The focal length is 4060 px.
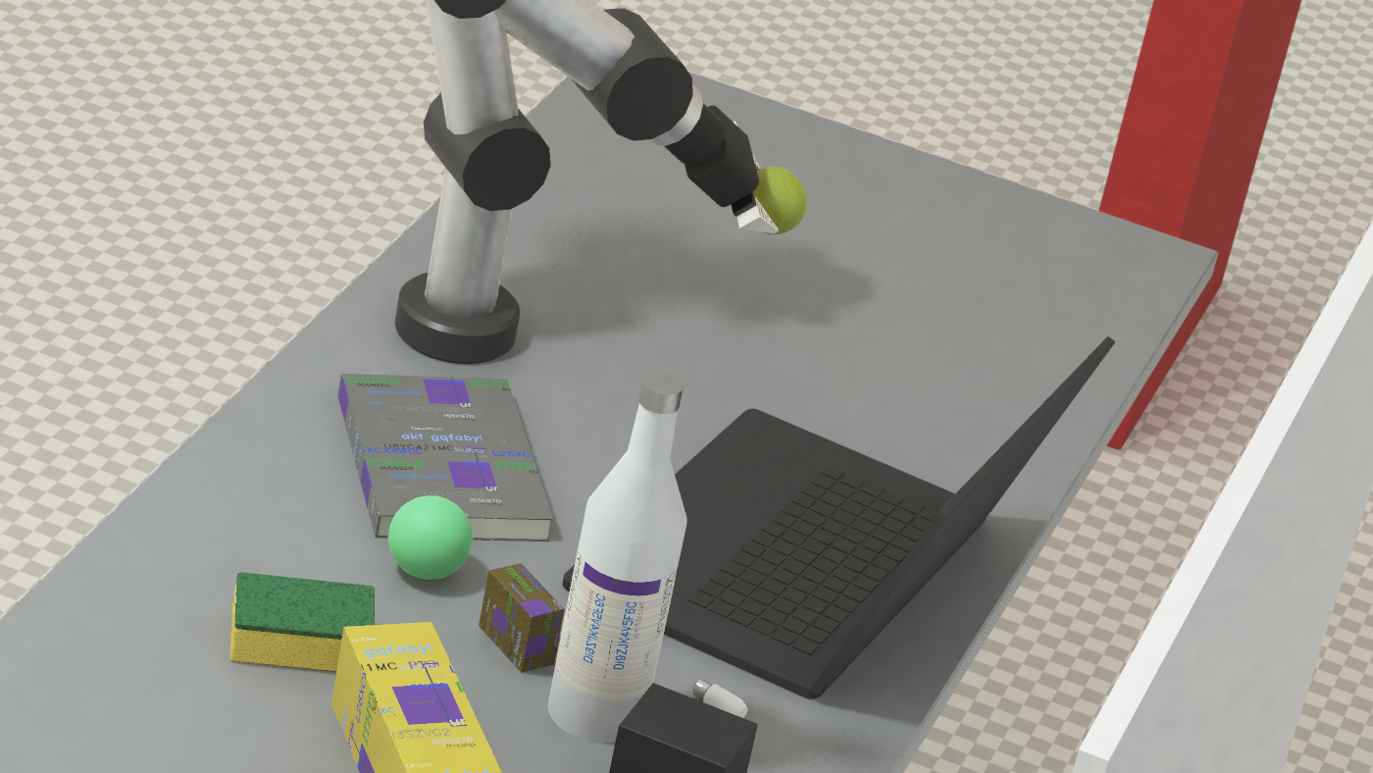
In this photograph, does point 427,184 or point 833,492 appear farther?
point 427,184

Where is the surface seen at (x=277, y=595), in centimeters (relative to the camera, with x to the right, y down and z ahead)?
(-31.4, 16.1, 311.4)

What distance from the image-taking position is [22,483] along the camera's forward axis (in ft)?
14.747

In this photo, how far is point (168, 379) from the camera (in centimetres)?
472.8

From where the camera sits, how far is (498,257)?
11.489ft

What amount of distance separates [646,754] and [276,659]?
1.021 feet

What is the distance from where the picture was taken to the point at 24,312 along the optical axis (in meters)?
4.796

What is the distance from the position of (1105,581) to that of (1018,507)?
1.254 meters

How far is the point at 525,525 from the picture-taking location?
329.8 centimetres

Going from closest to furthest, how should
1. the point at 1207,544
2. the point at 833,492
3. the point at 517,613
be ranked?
the point at 1207,544 < the point at 517,613 < the point at 833,492

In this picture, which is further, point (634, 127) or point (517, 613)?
point (634, 127)

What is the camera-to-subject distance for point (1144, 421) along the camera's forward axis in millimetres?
5038

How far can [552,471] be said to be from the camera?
340.0 centimetres

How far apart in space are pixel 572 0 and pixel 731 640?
1.856ft

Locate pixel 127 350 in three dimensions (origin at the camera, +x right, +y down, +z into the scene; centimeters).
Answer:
(-65.6, -4.2, 476.4)

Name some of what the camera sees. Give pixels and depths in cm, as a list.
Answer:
- plug (719, 697): 314.0 cm
- book (444, 451): 335.5 cm

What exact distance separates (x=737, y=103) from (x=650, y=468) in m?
1.100

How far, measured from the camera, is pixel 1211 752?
327.5cm
